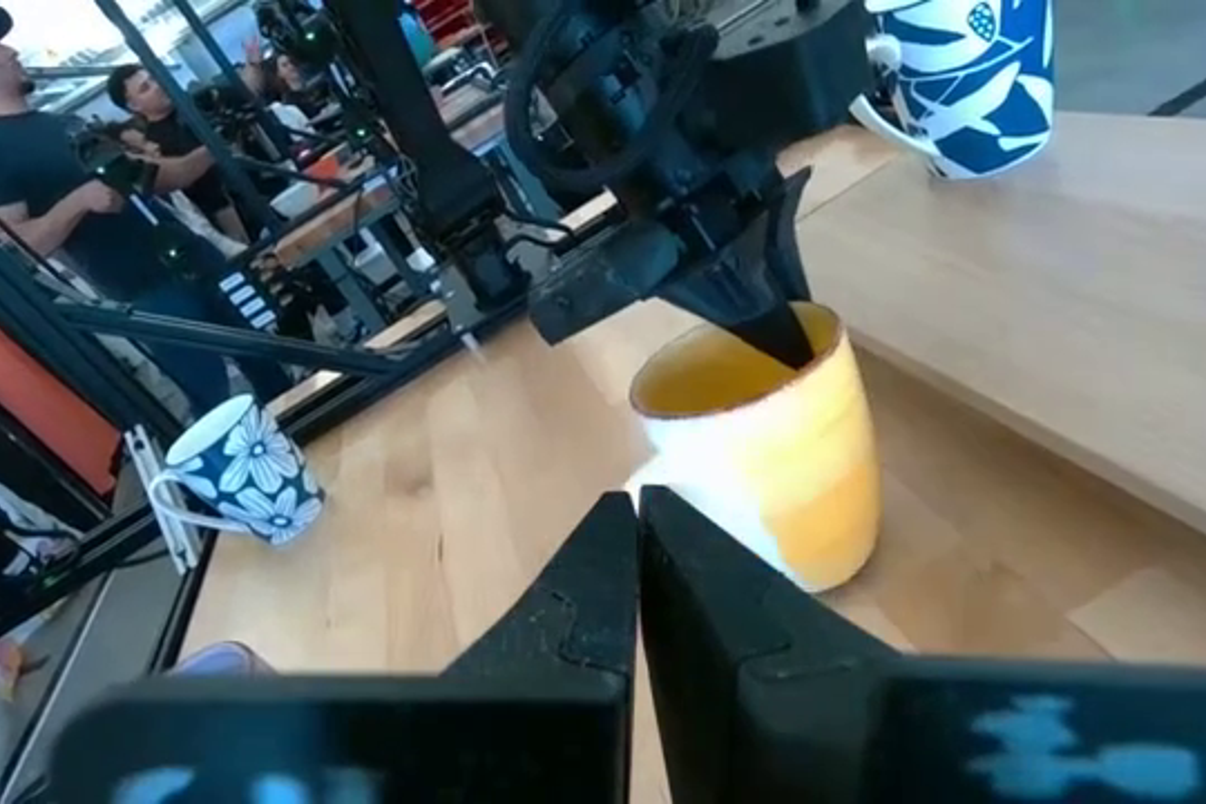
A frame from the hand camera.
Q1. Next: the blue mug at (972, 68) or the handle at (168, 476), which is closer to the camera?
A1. the blue mug

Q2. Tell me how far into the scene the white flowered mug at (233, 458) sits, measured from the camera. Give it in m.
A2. 0.550 m

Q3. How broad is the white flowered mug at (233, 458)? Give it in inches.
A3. 4.6 in

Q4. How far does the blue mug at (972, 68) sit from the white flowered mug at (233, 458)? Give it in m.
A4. 0.543 m

